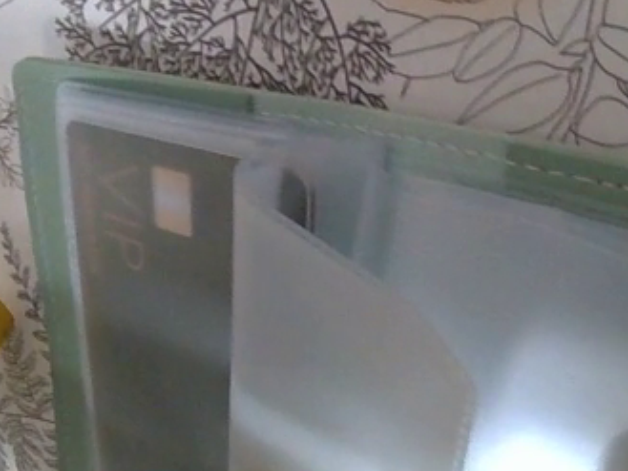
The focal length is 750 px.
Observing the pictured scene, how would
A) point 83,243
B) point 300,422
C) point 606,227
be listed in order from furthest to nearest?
point 83,243 > point 300,422 > point 606,227

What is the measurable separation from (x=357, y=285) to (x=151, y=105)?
0.164 feet

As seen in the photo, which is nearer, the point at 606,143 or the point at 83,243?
the point at 606,143

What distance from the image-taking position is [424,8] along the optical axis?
3.97 inches

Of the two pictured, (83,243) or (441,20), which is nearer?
(441,20)

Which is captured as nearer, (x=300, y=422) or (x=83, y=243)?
(x=300, y=422)

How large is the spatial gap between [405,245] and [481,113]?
0.069ft

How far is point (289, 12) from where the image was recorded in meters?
0.12

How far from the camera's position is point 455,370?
0.305ft

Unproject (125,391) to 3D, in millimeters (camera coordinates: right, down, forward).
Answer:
(-37, 31, 149)

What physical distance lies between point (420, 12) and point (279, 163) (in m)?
0.03

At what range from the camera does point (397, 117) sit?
106 millimetres

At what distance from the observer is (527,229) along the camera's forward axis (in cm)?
9.4

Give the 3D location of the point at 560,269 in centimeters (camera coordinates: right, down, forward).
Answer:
(3.1, 0.4, 9.3)

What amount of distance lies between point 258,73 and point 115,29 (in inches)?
1.47

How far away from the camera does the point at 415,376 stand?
96mm

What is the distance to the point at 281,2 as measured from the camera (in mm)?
116

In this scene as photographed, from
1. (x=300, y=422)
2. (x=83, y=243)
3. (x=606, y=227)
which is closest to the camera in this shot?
(x=606, y=227)

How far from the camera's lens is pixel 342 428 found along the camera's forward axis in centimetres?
10.5

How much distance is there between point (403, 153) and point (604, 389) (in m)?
0.04

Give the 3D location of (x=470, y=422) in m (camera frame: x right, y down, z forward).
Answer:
(0.020, 0.024, 0.096)

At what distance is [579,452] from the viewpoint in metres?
0.10
